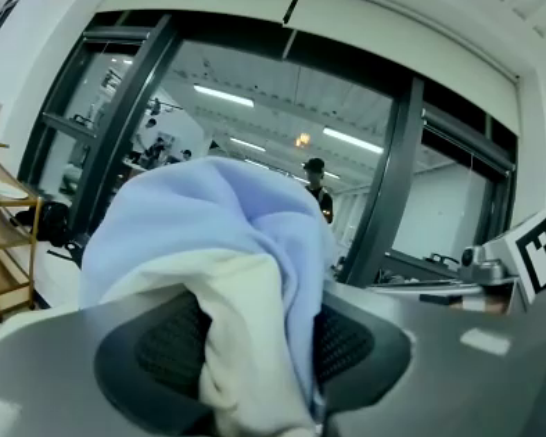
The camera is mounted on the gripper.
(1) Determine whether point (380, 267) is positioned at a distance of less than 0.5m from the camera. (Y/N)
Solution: N
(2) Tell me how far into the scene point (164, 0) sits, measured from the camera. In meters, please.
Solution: 0.853m
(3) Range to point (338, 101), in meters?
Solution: 2.729m
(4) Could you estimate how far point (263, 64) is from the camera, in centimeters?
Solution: 236.7cm
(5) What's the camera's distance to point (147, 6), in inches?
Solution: 33.7in
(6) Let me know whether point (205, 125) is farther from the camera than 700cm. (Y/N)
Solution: N
